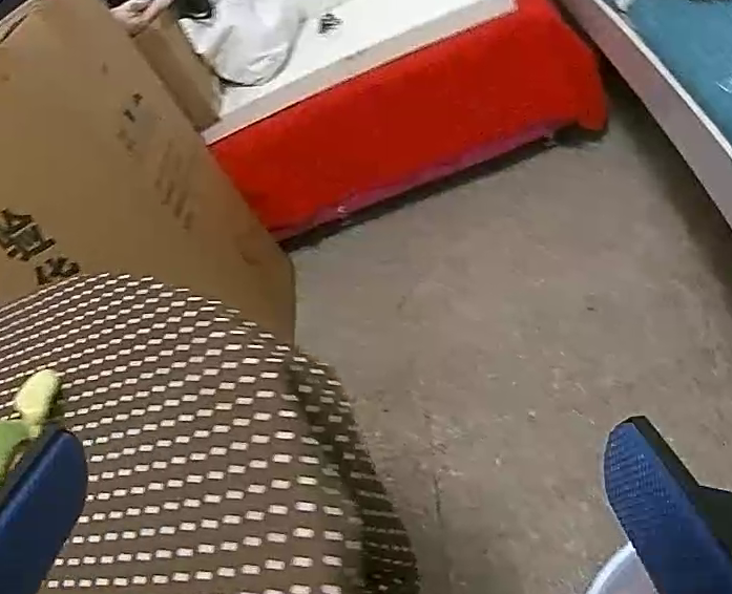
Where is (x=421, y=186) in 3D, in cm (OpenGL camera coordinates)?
(12.9, 25.5, -147.8)

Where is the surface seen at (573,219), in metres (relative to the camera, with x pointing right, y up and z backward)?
(0.410, 0.148, -1.224)

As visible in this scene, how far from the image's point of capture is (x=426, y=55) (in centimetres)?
117.0

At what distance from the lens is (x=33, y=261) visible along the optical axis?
100.0cm

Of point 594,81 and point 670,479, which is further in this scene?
point 594,81

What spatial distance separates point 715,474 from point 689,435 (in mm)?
79

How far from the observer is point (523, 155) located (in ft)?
4.580

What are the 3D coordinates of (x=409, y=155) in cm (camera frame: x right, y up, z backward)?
(9.0, 29.2, -132.1)

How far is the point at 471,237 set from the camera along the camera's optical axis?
1.319m

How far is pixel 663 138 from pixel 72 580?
133.4 cm

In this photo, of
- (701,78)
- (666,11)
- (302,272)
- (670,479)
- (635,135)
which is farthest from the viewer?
(302,272)

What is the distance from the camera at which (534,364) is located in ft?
3.517

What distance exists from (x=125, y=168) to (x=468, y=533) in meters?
0.759

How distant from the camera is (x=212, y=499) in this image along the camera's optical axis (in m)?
0.270

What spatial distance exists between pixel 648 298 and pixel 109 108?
0.944 metres

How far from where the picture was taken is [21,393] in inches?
14.28

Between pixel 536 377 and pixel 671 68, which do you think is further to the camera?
pixel 536 377

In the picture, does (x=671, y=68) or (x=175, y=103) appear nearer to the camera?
(x=671, y=68)

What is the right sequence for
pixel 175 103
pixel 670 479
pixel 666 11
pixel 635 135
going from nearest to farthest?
pixel 670 479, pixel 666 11, pixel 175 103, pixel 635 135

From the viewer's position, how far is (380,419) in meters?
1.131

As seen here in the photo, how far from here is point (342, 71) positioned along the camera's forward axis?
1.225m

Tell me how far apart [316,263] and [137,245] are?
20.73 inches

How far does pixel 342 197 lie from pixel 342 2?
18.86 inches
